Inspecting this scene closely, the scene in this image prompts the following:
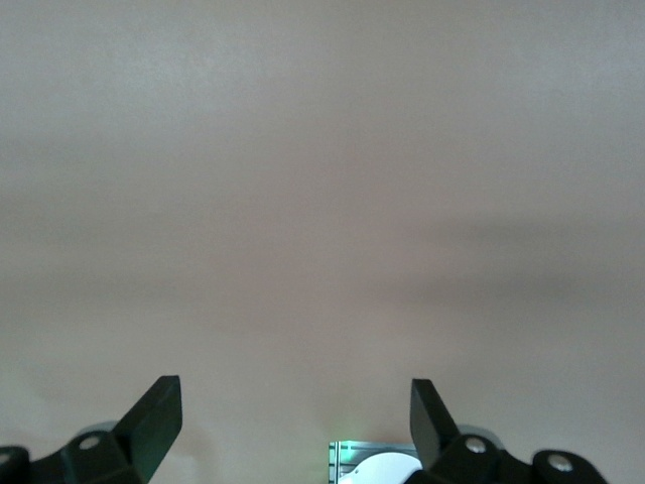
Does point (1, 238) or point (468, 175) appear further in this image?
point (1, 238)

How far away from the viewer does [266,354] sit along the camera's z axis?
622 millimetres

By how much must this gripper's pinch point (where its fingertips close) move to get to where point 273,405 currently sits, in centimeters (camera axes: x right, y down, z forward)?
(-7.5, 21.2, 48.7)

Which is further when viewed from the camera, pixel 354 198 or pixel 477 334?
pixel 477 334

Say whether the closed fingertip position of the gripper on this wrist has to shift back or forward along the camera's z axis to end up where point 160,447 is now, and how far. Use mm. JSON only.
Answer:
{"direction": "back", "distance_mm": 34}

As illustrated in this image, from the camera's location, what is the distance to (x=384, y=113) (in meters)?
0.507

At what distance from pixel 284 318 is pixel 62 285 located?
0.351 meters

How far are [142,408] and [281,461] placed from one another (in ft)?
2.152

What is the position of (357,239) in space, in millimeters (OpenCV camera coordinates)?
(46, -6, 558)

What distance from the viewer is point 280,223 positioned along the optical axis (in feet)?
1.828

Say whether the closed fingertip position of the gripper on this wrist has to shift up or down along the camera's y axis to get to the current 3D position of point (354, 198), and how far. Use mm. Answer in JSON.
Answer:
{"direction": "up", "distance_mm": 123}

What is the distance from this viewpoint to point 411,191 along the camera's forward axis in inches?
21.03

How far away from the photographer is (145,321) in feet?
2.018

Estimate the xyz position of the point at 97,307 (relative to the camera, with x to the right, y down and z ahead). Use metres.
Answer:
(-0.360, 0.100, 0.612)

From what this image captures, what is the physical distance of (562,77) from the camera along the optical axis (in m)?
0.483

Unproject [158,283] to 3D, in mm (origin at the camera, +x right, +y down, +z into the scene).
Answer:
(-255, 62, 595)

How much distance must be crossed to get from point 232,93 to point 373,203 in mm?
238

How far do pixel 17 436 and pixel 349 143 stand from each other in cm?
77.7

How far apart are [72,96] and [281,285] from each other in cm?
38.6

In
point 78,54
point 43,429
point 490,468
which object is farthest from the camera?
point 43,429

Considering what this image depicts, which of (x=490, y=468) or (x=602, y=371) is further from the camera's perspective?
(x=602, y=371)

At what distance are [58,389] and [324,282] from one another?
0.502 meters

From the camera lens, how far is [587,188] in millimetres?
522

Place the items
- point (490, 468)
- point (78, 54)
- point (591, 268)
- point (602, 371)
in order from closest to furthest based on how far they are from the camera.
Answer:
point (490, 468), point (78, 54), point (591, 268), point (602, 371)

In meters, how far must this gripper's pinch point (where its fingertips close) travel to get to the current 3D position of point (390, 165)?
0.410

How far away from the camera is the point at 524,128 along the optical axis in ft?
1.652

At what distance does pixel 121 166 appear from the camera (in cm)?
54.6
